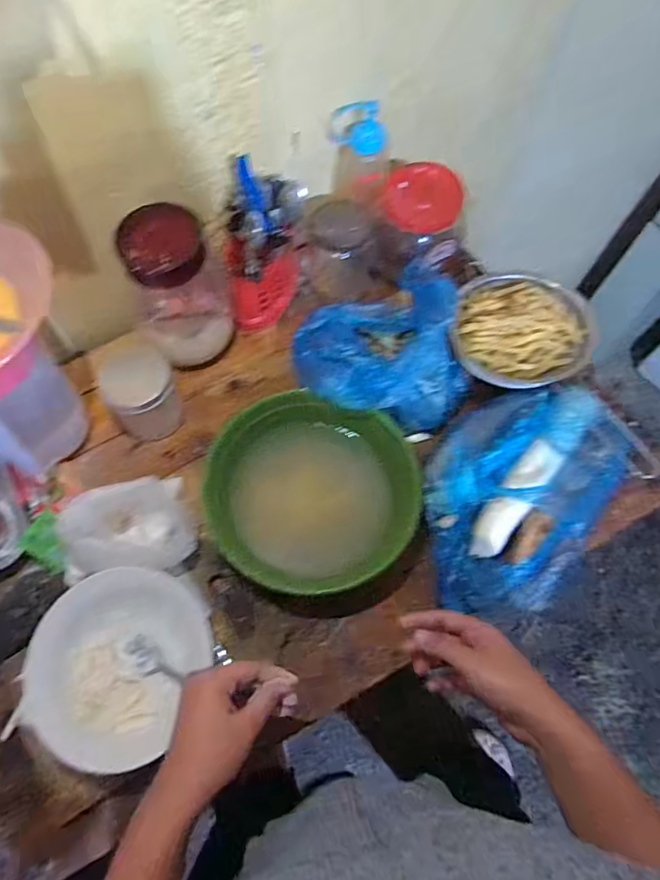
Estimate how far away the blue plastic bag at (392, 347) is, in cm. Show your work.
Edges: (297, 377), (469, 377)
Physical span ≈ 22.0 cm
Span in the image = 469 − 297 = 172 px
Focal length ≈ 540 px
Distance from the camera = focal length × physical span / span in the image = 540 × 22.0 / 172 = 69.1 cm
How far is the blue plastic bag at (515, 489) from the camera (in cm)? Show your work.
Edges: (530, 391), (530, 611)
Physical span ≈ 25.6 cm
Span in the image = 611 − 391 = 220 px
Distance from the camera = focal length × physical span / span in the image = 540 × 25.6 / 220 = 62.8 cm
